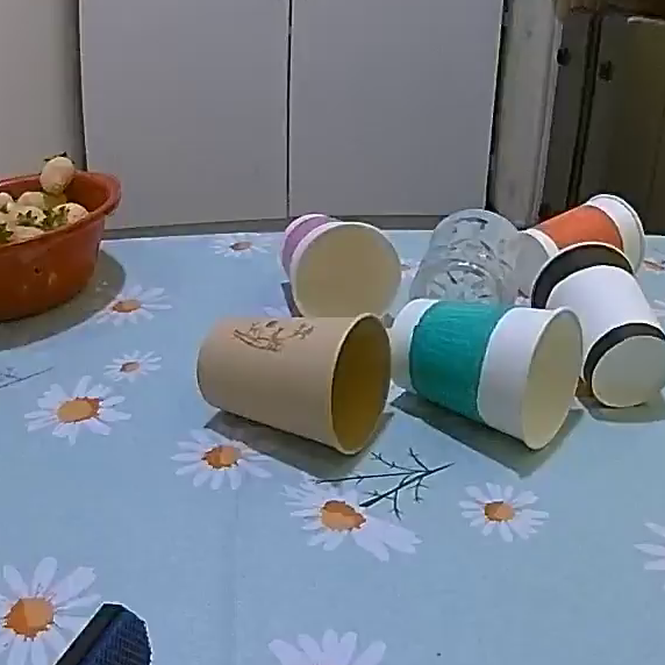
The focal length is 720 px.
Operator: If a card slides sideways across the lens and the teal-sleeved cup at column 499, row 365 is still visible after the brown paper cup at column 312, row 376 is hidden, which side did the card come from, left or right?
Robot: left
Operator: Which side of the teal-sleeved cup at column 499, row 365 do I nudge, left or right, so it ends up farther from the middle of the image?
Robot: left
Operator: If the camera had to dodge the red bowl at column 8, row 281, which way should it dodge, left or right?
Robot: right
